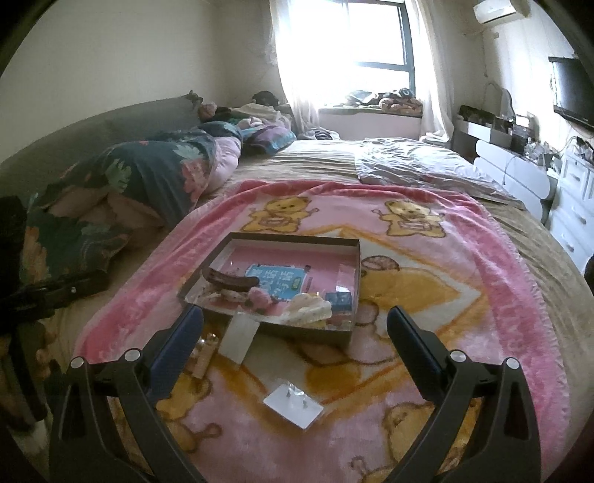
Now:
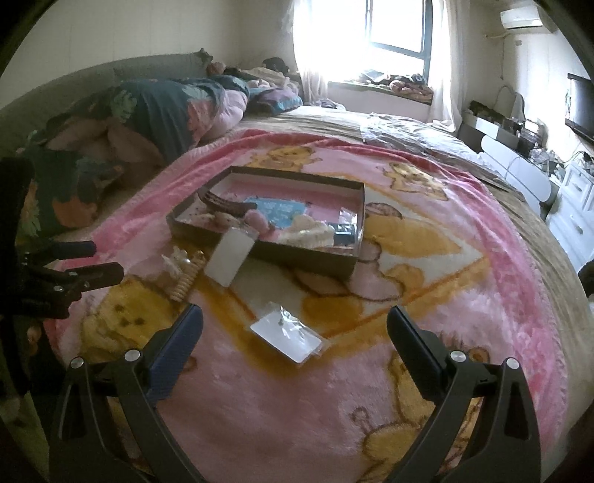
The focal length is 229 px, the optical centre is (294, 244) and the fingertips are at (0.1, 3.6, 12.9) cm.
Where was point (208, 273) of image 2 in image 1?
[222, 352]
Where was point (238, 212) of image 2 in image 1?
[242, 286]
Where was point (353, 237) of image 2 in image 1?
[350, 305]
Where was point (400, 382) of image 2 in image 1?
[392, 434]
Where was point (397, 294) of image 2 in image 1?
[392, 355]
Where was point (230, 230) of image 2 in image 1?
[237, 313]
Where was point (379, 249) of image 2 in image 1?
[377, 310]
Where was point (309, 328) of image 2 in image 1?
[312, 398]
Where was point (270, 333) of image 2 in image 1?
[279, 405]
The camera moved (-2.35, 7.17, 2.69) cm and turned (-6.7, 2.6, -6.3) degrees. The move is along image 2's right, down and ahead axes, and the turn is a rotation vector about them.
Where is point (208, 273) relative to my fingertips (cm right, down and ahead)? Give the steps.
In image 1: (222, 352)
Lens distortion: too large to triangulate
Depth by eye ≈ 27.3 cm
Right of the camera ≈ -10.9 cm
Down from the camera ≈ 3.6 cm
Offset = (right, down, depth) - fingertips = (-10.9, 3.6, 27.3) - (0.1, 3.6, 12.9) = (-11.0, 0.0, 14.4) cm
Between the fingers? no
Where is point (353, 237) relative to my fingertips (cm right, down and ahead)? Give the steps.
In image 1: (350, 305)
Lens distortion: too large to triangulate
Depth by eye ≈ 31.6 cm
Right of the camera ≈ 8.3 cm
Down from the camera ≈ -1.0 cm
Offset = (right, down, depth) - fingertips = (8.3, -1.0, 31.6) - (0.1, 3.6, 12.9) = (8.2, -4.6, 18.7) cm
Between the fingers? no
